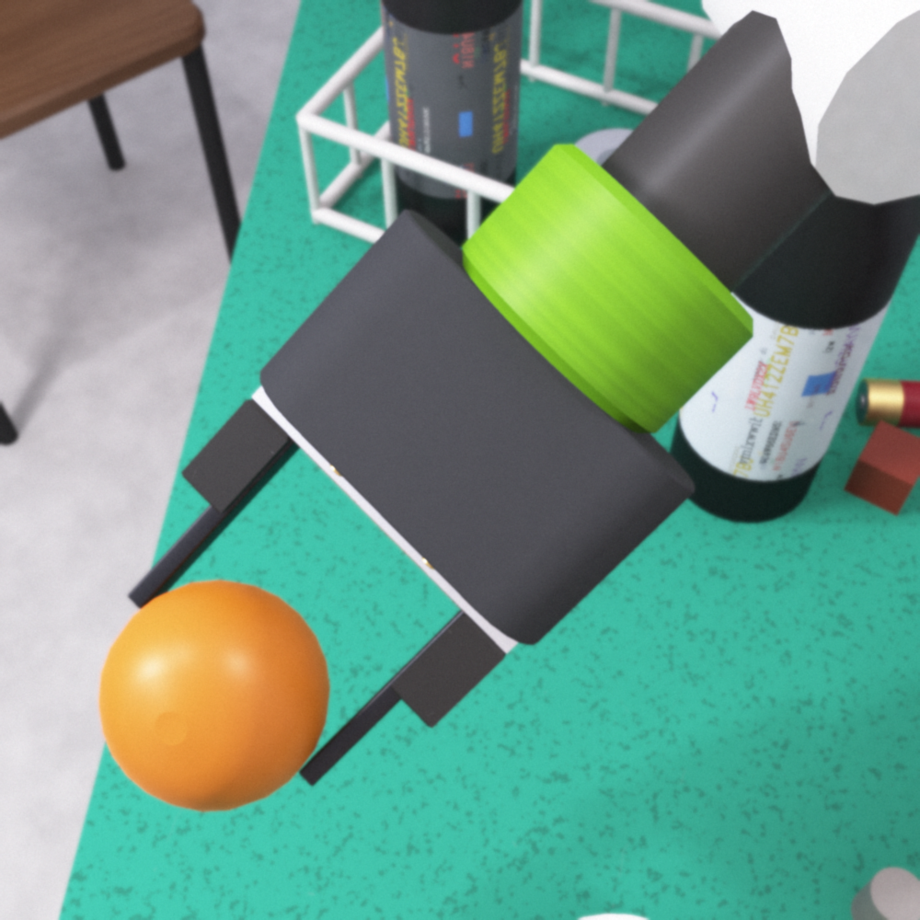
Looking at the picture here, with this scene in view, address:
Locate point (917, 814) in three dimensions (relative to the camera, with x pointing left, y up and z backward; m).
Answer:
(-0.202, -0.156, -0.514)

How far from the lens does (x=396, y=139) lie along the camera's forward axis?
2.203 ft

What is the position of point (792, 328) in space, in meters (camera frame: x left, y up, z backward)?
(-0.137, 0.054, -0.480)

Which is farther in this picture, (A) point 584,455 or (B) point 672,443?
(B) point 672,443

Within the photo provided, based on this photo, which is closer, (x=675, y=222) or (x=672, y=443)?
(x=675, y=222)

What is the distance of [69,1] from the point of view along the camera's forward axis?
1.33m

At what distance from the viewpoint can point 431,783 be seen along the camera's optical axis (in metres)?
0.52

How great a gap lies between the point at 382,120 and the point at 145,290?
996 mm

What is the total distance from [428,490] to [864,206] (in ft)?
0.78

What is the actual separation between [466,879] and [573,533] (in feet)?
0.88

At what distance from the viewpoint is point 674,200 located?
27.3cm

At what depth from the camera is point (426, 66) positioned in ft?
2.01

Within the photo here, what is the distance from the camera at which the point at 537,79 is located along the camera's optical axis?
804 millimetres

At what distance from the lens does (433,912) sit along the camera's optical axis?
49.2cm

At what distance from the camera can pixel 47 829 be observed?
4.090 ft

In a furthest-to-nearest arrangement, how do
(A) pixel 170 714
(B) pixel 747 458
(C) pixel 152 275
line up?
(C) pixel 152 275 → (B) pixel 747 458 → (A) pixel 170 714

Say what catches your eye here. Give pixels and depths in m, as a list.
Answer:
- block (886, 468): 0.584 m

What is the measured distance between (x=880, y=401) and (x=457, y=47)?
288mm
